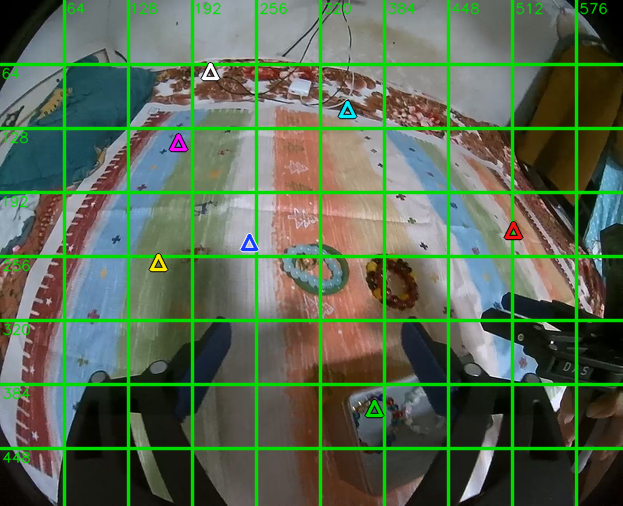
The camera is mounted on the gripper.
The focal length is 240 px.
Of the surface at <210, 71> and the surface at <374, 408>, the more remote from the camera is the surface at <210, 71>.
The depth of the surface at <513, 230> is 20 inches.
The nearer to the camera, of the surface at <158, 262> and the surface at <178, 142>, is the surface at <158, 262>.
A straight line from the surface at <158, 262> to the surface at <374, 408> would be 12 inches long.
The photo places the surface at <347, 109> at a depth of 25 inches.
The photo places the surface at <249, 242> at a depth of 12 inches.
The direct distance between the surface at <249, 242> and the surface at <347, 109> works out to 24 inches.
